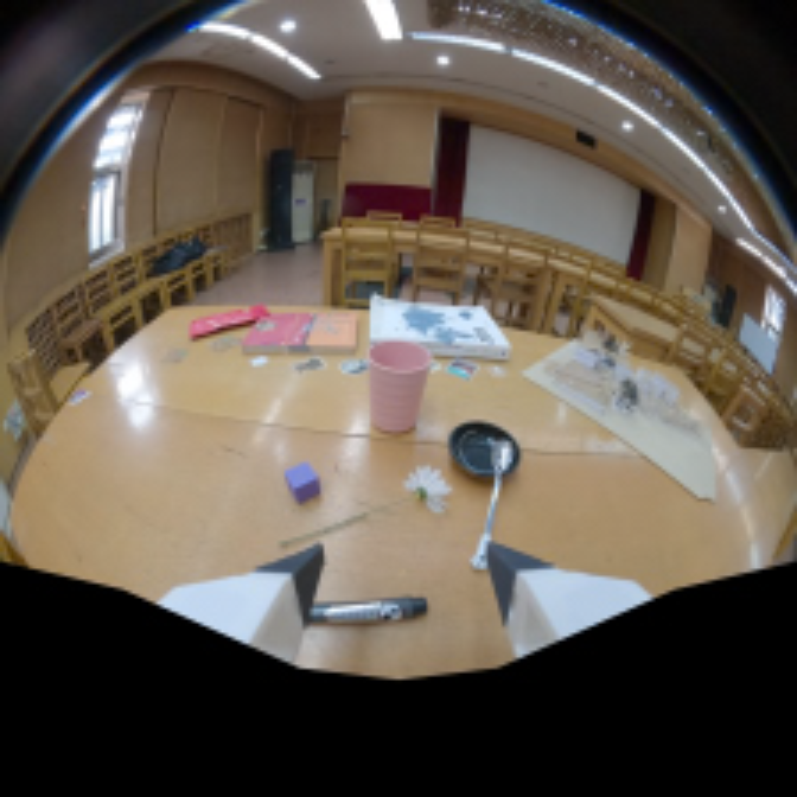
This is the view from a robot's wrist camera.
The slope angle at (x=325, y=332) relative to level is 1 degree.
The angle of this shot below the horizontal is 37 degrees.
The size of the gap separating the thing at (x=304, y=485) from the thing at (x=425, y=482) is 10 cm.
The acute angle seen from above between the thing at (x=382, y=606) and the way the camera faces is 80 degrees.
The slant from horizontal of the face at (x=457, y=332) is 3 degrees.
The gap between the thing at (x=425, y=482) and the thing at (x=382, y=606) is 11 cm.
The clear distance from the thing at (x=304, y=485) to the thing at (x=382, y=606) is 12 cm.
